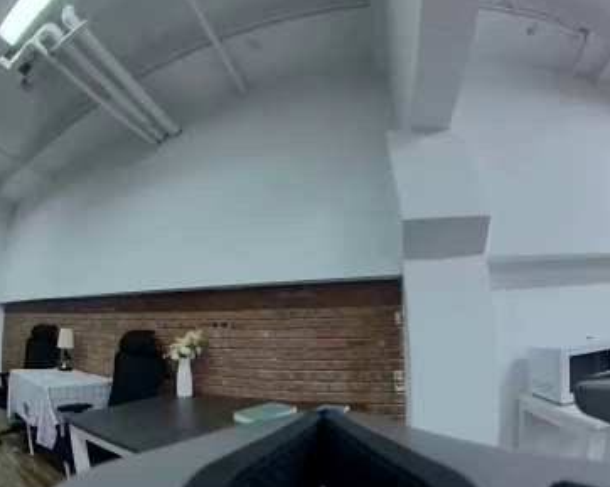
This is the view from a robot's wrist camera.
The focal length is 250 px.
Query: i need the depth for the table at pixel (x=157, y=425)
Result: ~77 cm
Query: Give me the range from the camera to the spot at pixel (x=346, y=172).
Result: ~148 cm
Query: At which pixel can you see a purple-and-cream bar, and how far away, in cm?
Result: no purple-and-cream bar visible
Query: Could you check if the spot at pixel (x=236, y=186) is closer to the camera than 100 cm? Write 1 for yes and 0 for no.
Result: 0
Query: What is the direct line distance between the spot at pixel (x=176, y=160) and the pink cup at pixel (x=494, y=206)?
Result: pink cup not visible
